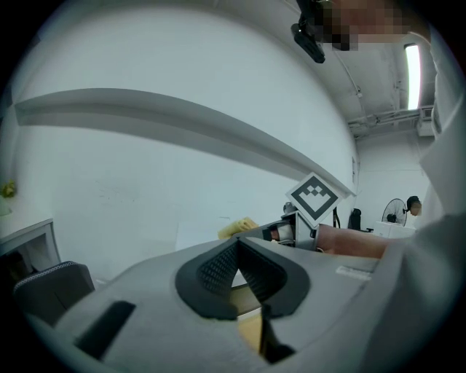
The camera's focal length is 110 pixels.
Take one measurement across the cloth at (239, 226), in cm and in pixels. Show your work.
Actual size ≈ 7.7 cm
Edge pixels: (217, 235), (253, 221)
Apparent size = √((253 − 217)² + (235 − 221)²) = 39 px
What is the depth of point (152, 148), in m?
0.465
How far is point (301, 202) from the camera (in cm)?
14.5
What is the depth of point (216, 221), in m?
0.610
